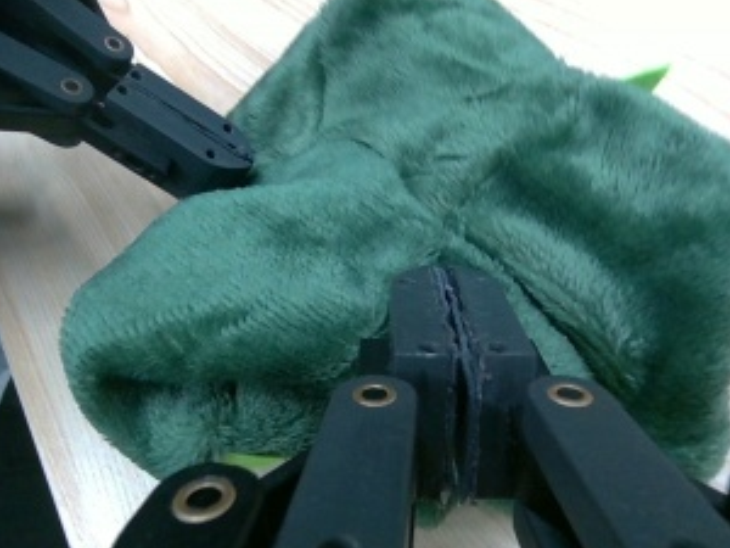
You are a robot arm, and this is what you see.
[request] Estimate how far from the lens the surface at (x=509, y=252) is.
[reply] About 118 millimeters.
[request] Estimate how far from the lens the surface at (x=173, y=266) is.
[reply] About 113 millimeters.
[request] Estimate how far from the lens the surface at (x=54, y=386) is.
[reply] About 191 millimeters.
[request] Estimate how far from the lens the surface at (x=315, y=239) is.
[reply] About 123 millimeters.
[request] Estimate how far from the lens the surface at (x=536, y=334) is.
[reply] About 102 millimeters.
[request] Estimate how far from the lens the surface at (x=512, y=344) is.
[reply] About 78 millimeters.
